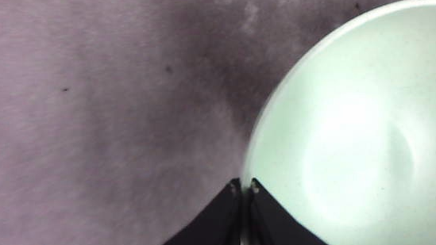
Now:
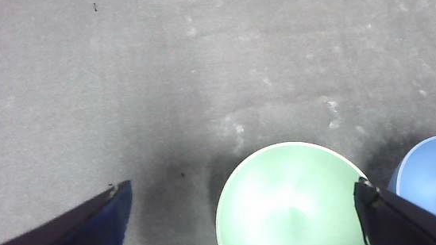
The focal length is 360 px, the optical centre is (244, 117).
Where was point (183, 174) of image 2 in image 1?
[169, 69]
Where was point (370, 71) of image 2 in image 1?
out of view
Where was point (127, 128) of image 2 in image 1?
[77, 2]
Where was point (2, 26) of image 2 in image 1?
out of view
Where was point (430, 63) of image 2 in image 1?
out of view
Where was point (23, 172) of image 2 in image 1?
out of view
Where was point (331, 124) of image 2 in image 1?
out of view
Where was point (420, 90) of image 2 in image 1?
out of view
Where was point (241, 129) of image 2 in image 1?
out of view
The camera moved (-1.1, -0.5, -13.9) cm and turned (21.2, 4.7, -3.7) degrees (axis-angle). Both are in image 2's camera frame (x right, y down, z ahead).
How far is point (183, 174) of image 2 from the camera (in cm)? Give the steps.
Match in image 1: (169, 69)
Lens distortion: small
Corrected for the turn = (169, 69) rotated by (-21.2, -4.7, 3.7) degrees = (135, 198)
Shift in x = 135 - 183 = -48 px
Pixels from centre = 135 - 244 = -109 px
Depth = (focal length × move right - pixels from centre × move ahead) / shift = (360 × (-1.1) - (-109) × (-13.9)) / (-48) = (-396 - 1515.1) / (-48) = -1911.1 / (-48) = 39.8 cm
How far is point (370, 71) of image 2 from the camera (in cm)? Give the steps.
Match in image 1: out of view, so can't triangulate
Depth by eye ≈ 49.3 cm
